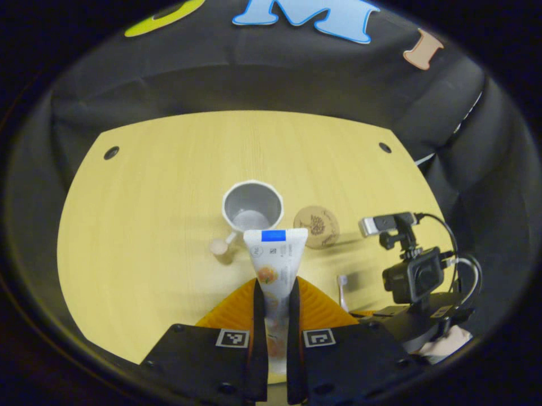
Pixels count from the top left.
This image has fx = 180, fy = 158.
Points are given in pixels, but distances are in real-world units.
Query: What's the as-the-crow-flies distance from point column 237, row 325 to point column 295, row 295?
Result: about 50mm
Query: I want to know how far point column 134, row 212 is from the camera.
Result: about 315mm
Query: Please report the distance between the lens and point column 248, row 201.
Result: about 303mm
